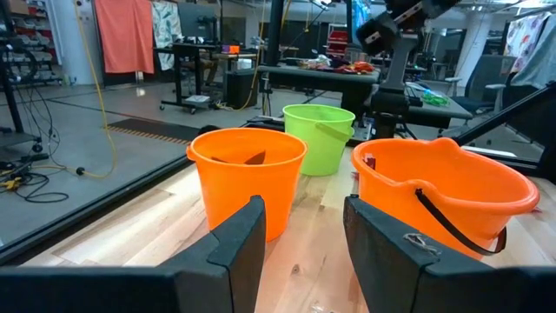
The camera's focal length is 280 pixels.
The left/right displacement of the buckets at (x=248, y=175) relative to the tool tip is 45 millimeters left.
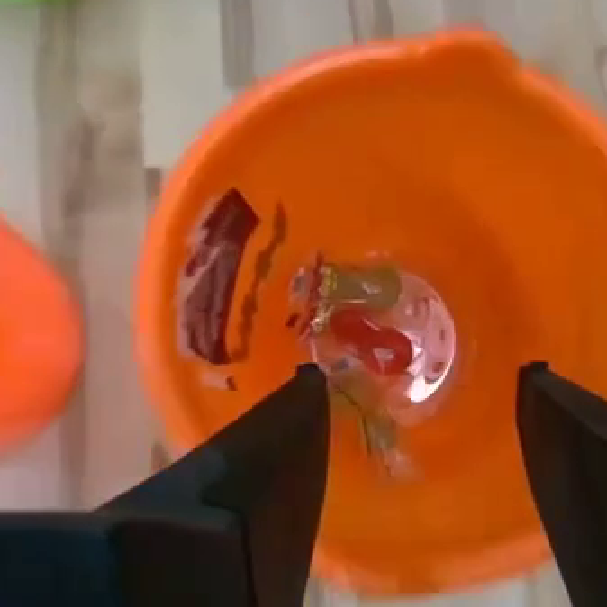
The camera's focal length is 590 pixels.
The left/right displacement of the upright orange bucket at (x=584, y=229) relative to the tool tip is 66 millimeters right.
